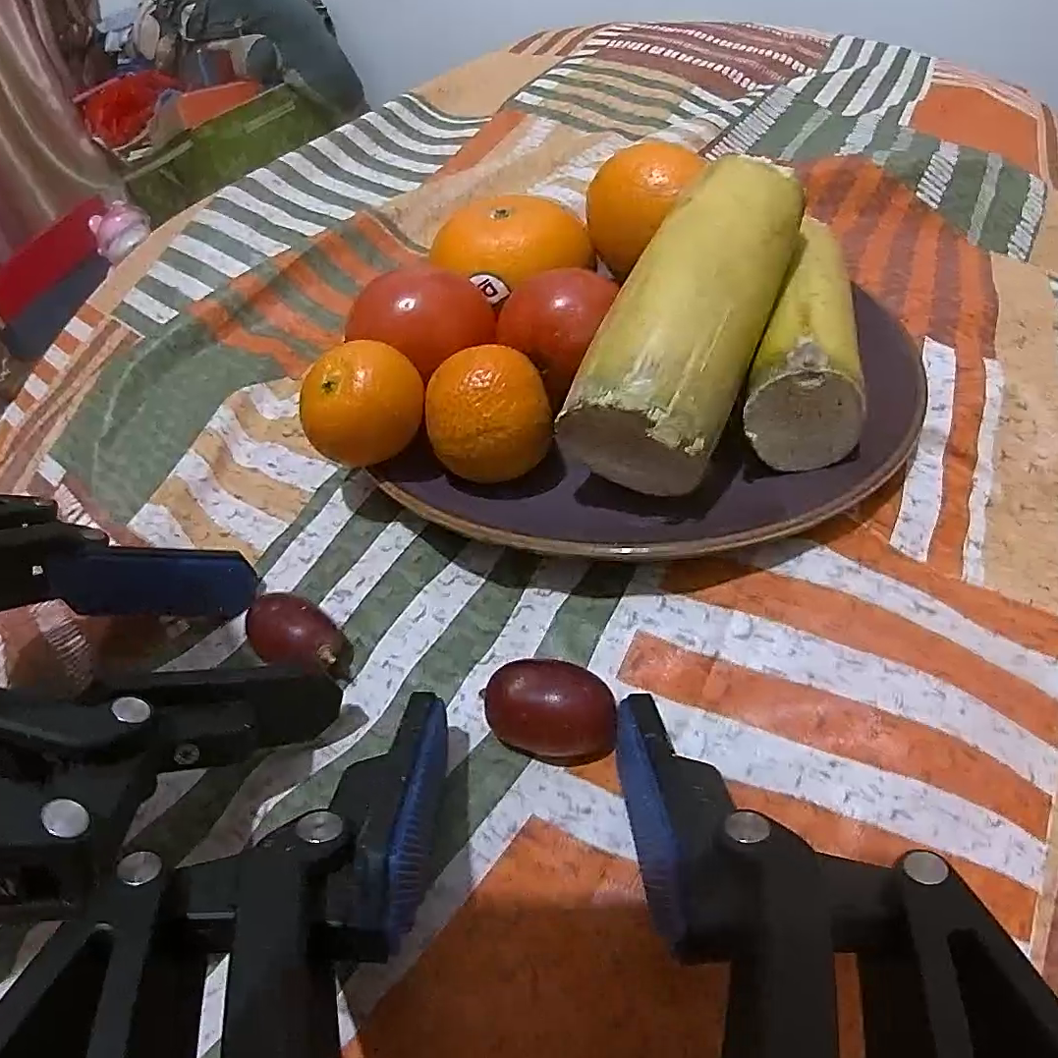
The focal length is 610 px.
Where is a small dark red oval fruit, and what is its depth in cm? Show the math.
Position in the image: (545, 706)
Edges: (550, 659), (550, 759)
Size in the image = 759 - 659 = 100 px
Real size ~ 2.0 cm
Distance = focal length * real size / size in the image = 610 * 2.0 / 100 = 12.2 cm
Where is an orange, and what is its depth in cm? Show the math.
Position in the image: (485, 410)
Edges: (488, 345), (488, 482)
Size in the image = 482 - 345 = 137 px
Real size ~ 3.6 cm
Distance = focal length * real size / size in the image = 610 * 3.6 / 137 = 16.0 cm
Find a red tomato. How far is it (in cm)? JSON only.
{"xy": [425, 311], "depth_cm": 16.3}
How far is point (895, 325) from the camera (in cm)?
16.8
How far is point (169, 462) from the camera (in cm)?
21.3
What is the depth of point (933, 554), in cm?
13.5
